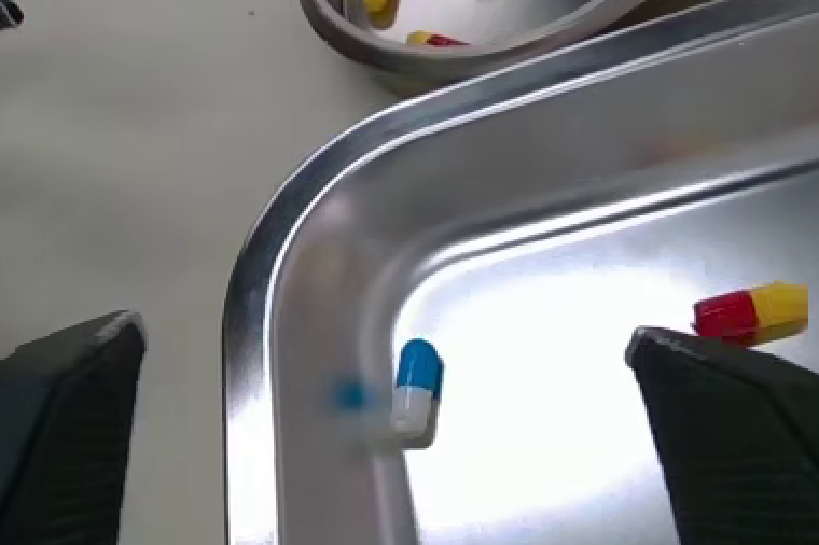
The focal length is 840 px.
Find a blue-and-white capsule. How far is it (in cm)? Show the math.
Pixel: (419, 369)
Opposite edges: (407, 443), (425, 341)
Size in the image = sqrt((425 - 407)^2 + (443 - 341)^2) = 104 px
Actual size ≈ 2.1 cm
Depth = focal length * actual size / size in the image = 840 * 2.1 / 104 = 17.0 cm
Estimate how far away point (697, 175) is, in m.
0.175
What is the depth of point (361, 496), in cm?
16.6
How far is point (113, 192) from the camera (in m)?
0.245
